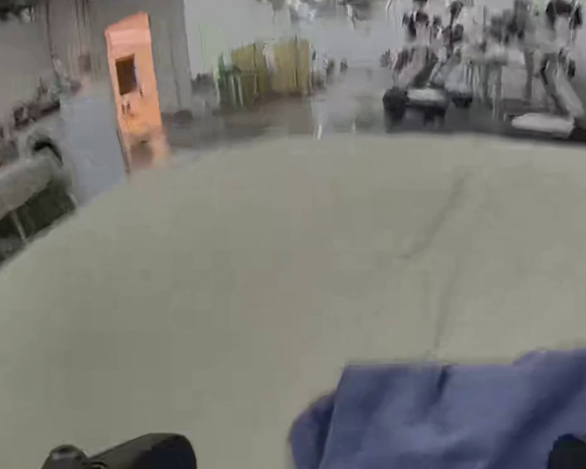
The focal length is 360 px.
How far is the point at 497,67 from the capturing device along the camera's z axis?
3061 millimetres

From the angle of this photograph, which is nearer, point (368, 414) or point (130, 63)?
point (368, 414)

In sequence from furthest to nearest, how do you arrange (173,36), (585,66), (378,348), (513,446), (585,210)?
(173,36) → (585,66) → (585,210) → (378,348) → (513,446)

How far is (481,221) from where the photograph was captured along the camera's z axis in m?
0.459

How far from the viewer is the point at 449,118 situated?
12.237 feet

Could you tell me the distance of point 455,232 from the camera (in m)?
0.443

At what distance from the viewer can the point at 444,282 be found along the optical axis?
13.72 inches

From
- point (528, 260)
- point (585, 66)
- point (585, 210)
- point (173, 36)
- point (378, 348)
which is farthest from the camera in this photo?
point (173, 36)

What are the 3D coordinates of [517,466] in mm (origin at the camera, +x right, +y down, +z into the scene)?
(135, 146, 158)

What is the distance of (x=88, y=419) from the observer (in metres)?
0.265

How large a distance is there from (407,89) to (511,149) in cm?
305.1

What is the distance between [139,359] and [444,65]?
5149mm

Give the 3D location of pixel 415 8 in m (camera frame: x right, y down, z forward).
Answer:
(1.132, -2.398, 3.108)

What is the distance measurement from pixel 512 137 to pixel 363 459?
2.672 m

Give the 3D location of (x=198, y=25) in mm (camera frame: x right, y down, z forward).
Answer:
(-2051, -4146, 6347)

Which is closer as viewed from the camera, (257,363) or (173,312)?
(257,363)

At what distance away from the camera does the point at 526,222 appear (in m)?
0.438

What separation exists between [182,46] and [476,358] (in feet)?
24.146

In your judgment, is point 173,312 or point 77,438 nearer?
point 77,438

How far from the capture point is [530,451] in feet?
0.536

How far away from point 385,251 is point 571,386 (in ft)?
0.875

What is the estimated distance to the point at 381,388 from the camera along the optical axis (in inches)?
9.43

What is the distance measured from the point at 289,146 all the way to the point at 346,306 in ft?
2.512
